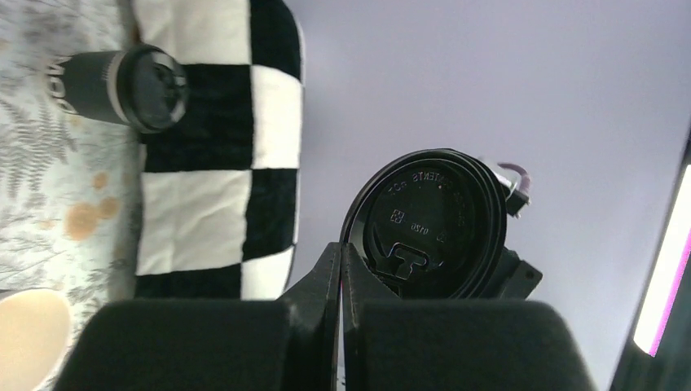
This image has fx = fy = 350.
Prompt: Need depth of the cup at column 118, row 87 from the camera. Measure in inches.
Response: That's 13.0 inches.

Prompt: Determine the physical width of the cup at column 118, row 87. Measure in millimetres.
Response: Around 68 millimetres, I'd say.

